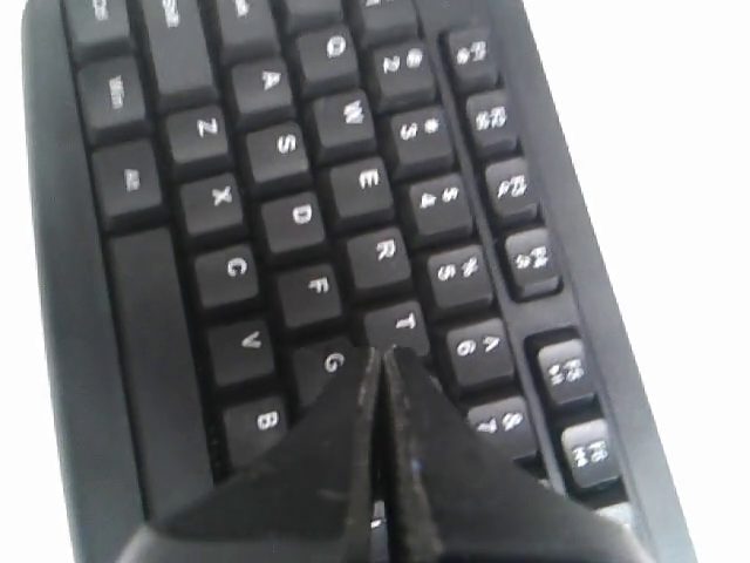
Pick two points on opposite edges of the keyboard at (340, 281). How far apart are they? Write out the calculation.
Actual size ~ 14.4 cm
Edges: (40, 281), (607, 281)
Size in pixels = 607 - 40 = 567 px
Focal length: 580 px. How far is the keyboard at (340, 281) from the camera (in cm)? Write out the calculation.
Distance = focal length * actual size / size in pixels = 580 * 14.4 / 567 = 14.7 cm
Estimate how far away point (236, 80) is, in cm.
15.2
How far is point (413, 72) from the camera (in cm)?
15.3
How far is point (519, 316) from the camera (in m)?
0.146
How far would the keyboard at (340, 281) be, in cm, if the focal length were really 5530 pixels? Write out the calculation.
Distance = focal length * actual size / size in pixels = 5530 * 14.4 / 567 = 140.4 cm
